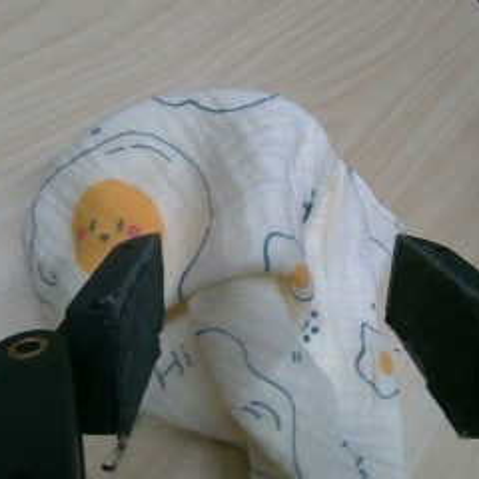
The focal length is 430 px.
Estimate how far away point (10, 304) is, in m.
0.152
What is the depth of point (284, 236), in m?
0.132
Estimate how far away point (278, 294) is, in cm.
13.3
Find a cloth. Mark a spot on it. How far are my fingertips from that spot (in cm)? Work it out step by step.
Where the fingertips would meet: at (276, 268), depth ~ 11.4 cm
Cloth: at (208, 168), depth ~ 15.2 cm
Forward = object depth - fingertip depth = 15.2 - 11.4 = 3.8 cm
Right of the fingertips ~ -2.1 cm
Down from the fingertips ~ -3.2 cm
Straight-line distance = sqrt(forward**2 + right**2 + down**2) = sqrt(3.8**2 + (-2.1)**2 + (-3.2)**2) = 5.4 cm
